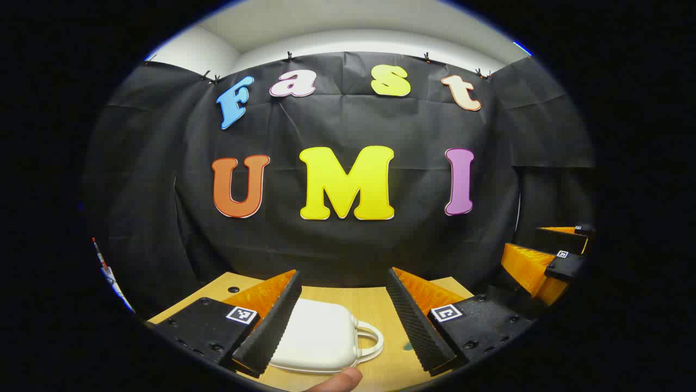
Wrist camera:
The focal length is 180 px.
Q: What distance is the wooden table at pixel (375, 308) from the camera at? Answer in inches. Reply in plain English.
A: The estimated depth of the wooden table at pixel (375, 308) from the camera is 18.4 inches.
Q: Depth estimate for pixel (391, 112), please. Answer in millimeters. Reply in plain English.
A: Pixel (391, 112) has a depth from the camera of 589 millimeters.
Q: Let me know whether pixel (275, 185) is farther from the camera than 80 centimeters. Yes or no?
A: no
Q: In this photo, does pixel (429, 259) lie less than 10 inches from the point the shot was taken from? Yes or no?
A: no
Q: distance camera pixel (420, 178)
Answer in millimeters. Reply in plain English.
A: From where the picture was taken, pixel (420, 178) is about 589 millimeters away.
